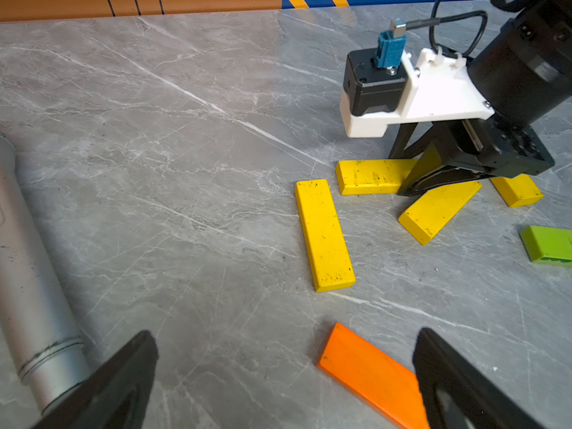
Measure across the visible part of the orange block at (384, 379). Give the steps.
Physical span ≈ 3.1 cm
Endpoints: (366, 403), (397, 362)
Apparent span = √((397 - 366)² + (403 - 362)²) = 51 px
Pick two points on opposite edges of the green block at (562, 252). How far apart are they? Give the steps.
Physical span ≈ 3.2 cm
Endpoints: (561, 265), (565, 229)
Apparent span = √((565 - 561)² + (265 - 229)²) = 36 px
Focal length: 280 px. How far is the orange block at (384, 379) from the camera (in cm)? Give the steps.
Distance from the camera = focal length · physical span / apparent span = 280 · 3.1 / 51 = 17.0 cm
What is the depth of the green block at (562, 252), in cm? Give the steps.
Distance from the camera = focal length · physical span / apparent span = 280 · 3.2 / 36 = 24.9 cm
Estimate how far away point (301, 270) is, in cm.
22.5
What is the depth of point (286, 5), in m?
0.508
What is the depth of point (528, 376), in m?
0.199
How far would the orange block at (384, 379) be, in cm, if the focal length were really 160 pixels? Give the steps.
Distance from the camera = focal length · physical span / apparent span = 160 · 3.1 / 51 = 9.7 cm
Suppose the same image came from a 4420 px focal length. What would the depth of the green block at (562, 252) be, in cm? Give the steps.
Distance from the camera = focal length · physical span / apparent span = 4420 · 3.2 / 36 = 392.9 cm
